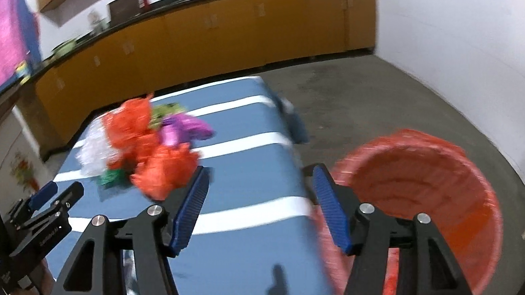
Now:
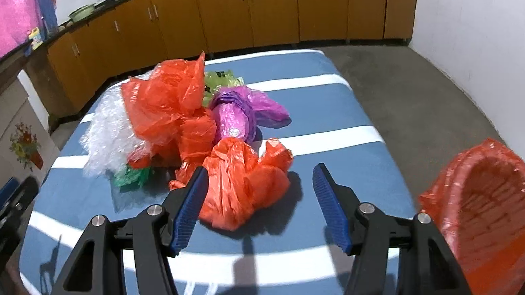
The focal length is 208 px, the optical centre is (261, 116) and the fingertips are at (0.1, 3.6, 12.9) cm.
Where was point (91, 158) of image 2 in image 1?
[84, 167]
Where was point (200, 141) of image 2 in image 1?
[149, 149]
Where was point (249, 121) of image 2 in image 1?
[180, 136]
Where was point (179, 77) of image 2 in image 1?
[134, 111]
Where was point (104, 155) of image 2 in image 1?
[93, 163]
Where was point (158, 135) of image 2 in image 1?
[124, 146]
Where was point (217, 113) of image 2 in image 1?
[161, 132]
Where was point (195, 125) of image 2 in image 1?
[145, 139]
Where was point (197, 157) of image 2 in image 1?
[146, 158]
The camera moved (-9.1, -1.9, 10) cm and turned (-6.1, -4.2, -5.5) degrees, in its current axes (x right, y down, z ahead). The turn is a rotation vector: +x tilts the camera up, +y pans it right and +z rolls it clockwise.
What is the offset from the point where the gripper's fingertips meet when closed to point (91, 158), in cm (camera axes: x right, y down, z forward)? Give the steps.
Same point in image 1: (84, 167)
Lens distortion: too large to triangulate
Depth ≈ 17.4 cm
Right of the camera ≈ -19.5 cm
Down from the camera ≈ 4.9 cm
From the fingertips = (right, down, depth) - fingertips = (-19.5, 4.9, 17.4) - (0.1, 3.6, 12.9) = (-19.6, 1.3, 4.5) cm
Between the fingers? no
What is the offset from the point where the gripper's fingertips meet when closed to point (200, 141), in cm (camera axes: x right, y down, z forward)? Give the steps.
Same point in image 1: (149, 149)
Lens distortion: too large to triangulate
Depth ≈ 18.1 cm
Right of the camera ≈ -5.5 cm
Down from the camera ≈ 2.3 cm
From the fingertips = (right, down, depth) - fingertips = (-5.5, 2.3, 18.1) - (0.1, 3.6, 12.9) = (-5.6, -1.3, 5.2) cm
Between the fingers? no
